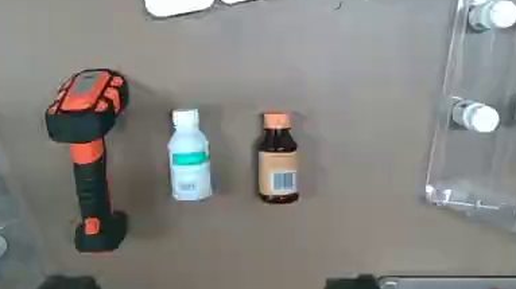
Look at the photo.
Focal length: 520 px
Q1. If you extend the line from the brown bottle at pixel (276, 149) through the barcode scanner at pixel (90, 100) beyond the barcode scanner at pixel (90, 100), does it keep heading left or right horizontally?
A1. Left.

Q2. To put the barcode scanner at pixel (90, 100) dead centre, is aiming the camera a bit more to the right the correct fix?
A2. No.

Q3. If this photo were rotated 90 degrees counterclockwise, would the white bottle at pixel (186, 147) be above or below the brown bottle at pixel (276, 149)?
A3. Below.

